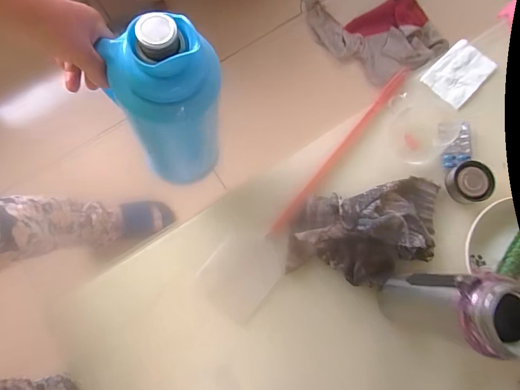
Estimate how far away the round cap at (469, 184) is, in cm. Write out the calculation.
Opposite edges: (444, 181), (495, 181)
Physical span ≈ 8.5 cm
Span in pixels = 495 − 444 = 51 px
Focal length ≈ 360 px
Distance from the camera = focal length × physical span ÷ span in pixels = 360 × 8.5 ÷ 51 = 60.0 cm
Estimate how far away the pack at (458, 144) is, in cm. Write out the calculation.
Opposite edges: (448, 123), (448, 170)
Physical span ≈ 8.3 cm
Span in pixels = 170 − 123 = 47 px
Distance from the camera = focal length × physical span ÷ span in pixels = 360 × 8.3 ÷ 47 = 63.6 cm
